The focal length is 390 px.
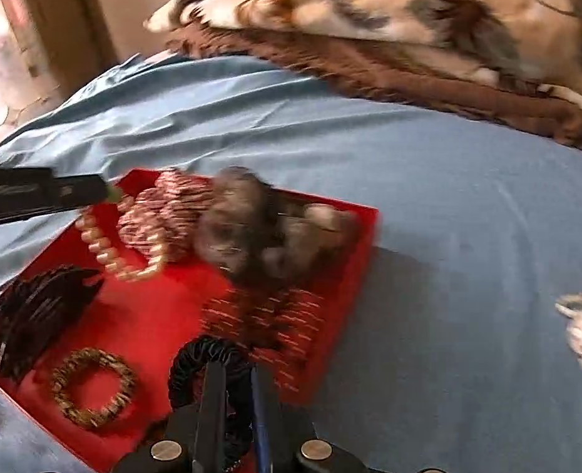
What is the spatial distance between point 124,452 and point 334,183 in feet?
0.939

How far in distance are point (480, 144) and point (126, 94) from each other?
22.03 inches

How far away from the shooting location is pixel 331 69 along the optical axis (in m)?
0.537

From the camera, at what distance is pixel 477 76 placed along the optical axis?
0.427 m

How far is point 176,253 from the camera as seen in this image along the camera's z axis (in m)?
0.281

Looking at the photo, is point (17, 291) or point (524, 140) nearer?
point (17, 291)

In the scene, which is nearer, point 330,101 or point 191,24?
point 330,101

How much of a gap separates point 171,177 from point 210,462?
277 millimetres

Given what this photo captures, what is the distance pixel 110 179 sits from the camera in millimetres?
402

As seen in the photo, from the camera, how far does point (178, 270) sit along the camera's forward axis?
0.924ft

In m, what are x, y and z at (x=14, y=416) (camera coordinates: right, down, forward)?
(-0.177, 0.116, 0.181)

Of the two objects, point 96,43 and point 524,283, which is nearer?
point 524,283

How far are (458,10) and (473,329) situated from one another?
0.377m

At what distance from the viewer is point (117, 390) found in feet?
0.645

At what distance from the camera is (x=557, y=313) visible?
0.755ft

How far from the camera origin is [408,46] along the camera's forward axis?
17.96 inches

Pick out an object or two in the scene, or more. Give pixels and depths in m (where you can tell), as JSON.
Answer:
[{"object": "grey fuzzy scrunchie", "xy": [270, 230], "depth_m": 0.244}, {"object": "red tray", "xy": [348, 268], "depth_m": 0.244}, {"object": "gold-brown bracelet", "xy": [94, 386]}, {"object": "black hair clip", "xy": [38, 311], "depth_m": 0.218}, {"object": "striped pink scrunchie", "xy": [170, 211], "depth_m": 0.292}, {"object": "black coil hair tie", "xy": [204, 354]}]

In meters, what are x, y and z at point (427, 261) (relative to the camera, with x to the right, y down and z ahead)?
(0.104, 0.017, 0.279)
